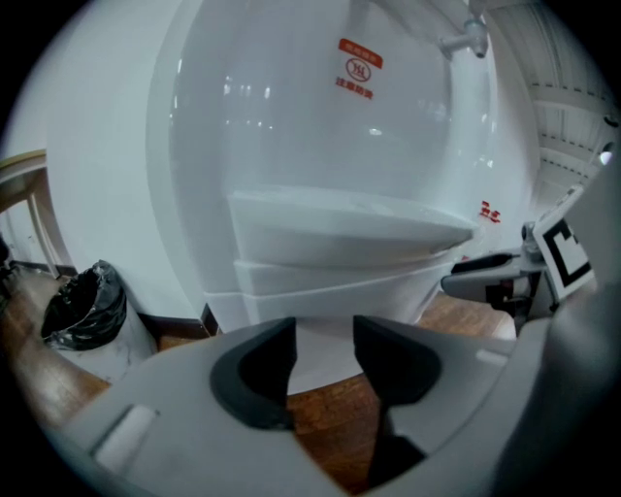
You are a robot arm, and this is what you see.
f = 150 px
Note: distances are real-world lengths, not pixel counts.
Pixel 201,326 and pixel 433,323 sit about thirty-two inches from each other.
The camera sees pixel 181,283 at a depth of ten inches.
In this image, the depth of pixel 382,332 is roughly three inches.
